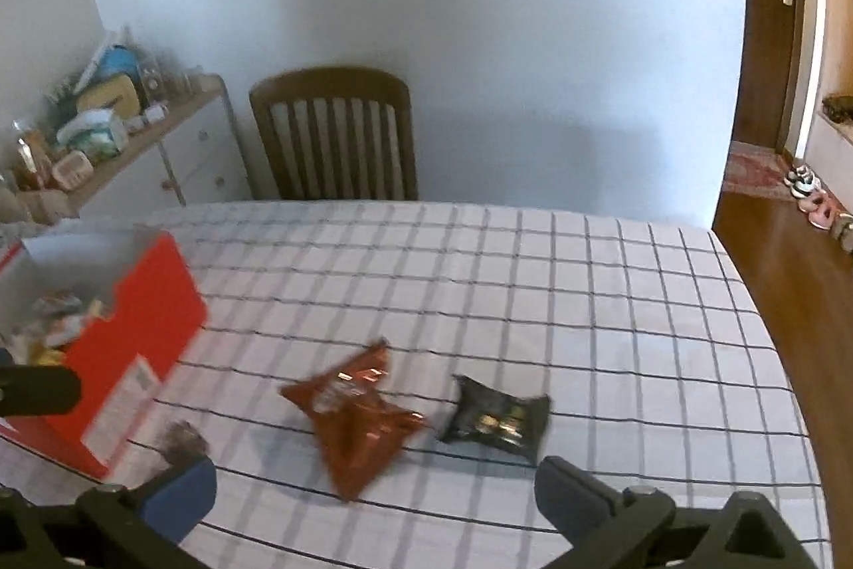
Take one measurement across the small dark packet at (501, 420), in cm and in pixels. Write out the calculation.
True size ≈ 6.3 cm
Endpoints: (455, 409), (544, 431)
Apparent size = √((544 - 455)² + (431 - 409)²) = 92 px
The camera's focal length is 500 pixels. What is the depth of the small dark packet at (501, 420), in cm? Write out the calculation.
Depth = focal length · true size / apparent size = 500 · 6.3 / 92 = 34.2 cm
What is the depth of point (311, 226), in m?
0.564
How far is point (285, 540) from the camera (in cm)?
30.5
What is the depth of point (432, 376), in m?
0.384
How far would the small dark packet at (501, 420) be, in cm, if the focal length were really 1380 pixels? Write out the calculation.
Depth = focal length · true size / apparent size = 1380 · 6.3 / 92 = 94.5 cm
